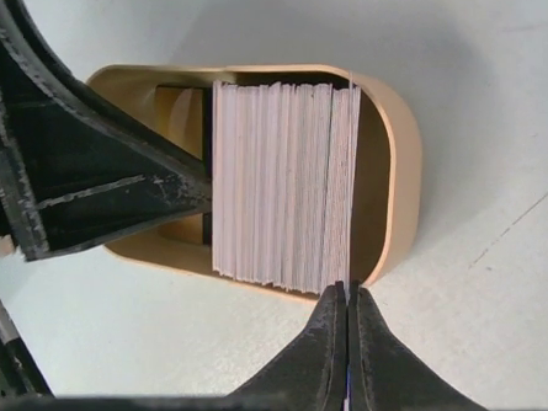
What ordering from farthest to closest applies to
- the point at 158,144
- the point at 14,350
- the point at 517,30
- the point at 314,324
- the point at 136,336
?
1. the point at 14,350
2. the point at 136,336
3. the point at 158,144
4. the point at 517,30
5. the point at 314,324

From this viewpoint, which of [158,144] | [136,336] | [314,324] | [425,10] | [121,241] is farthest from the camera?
[136,336]

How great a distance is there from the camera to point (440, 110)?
230 mm

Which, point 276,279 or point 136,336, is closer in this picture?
point 276,279

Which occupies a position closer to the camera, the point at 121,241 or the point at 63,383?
the point at 121,241

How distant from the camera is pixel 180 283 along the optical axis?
0.340 metres

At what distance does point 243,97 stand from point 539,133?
4.87 inches

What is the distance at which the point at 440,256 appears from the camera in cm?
23.9

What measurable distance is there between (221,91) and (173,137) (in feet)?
0.296

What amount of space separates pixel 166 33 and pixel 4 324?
0.287m

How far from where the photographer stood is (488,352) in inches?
9.08

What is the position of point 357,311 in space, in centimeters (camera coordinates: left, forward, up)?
(-1.9, 11.5, -2.4)

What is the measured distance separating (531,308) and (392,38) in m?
0.136

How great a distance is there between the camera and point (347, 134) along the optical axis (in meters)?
0.203

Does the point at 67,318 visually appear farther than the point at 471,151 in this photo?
Yes

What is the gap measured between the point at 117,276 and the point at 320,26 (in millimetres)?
215

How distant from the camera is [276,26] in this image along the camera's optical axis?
0.274m

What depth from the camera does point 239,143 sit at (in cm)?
23.1

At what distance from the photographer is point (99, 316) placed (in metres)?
0.390

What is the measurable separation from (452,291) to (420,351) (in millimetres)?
36

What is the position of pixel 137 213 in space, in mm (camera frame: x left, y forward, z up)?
(61, 253, -4)

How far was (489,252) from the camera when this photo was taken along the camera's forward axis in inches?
8.87

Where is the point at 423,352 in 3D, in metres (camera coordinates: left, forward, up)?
(-0.073, 0.250, -0.072)
